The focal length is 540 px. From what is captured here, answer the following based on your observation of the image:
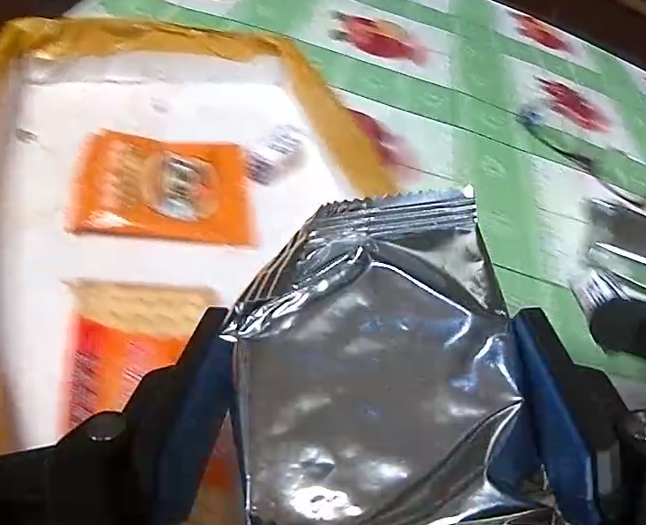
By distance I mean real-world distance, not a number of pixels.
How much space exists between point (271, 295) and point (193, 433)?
3.9cm

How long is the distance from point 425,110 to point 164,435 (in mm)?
363

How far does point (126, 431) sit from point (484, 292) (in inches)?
3.20

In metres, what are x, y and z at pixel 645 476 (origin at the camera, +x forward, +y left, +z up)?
(0.063, -0.044, -0.032)

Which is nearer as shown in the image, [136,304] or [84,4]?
[136,304]

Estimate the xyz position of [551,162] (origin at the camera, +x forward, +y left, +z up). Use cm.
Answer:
(39.6, -18.0, 7.6)

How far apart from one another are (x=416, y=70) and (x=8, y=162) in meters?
0.34

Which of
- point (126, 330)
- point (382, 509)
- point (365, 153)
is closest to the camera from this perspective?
point (382, 509)

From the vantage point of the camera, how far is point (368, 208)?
138 millimetres

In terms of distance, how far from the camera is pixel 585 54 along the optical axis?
0.61 metres

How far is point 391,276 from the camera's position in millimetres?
123

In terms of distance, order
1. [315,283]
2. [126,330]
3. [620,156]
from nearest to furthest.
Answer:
1. [315,283]
2. [126,330]
3. [620,156]

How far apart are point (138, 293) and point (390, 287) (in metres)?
0.12

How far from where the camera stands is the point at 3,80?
244 millimetres

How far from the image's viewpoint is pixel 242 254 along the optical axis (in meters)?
0.26

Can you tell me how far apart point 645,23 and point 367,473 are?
5.058 feet

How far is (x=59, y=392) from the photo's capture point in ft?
0.62

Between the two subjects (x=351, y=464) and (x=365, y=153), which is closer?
(x=351, y=464)

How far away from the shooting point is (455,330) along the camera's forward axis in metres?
0.11

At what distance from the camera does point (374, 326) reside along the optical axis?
0.12 m

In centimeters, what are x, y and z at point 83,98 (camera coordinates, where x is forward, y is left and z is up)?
(29.5, 14.8, 9.3)

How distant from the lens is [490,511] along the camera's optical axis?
88 millimetres

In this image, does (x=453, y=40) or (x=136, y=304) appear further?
(x=453, y=40)
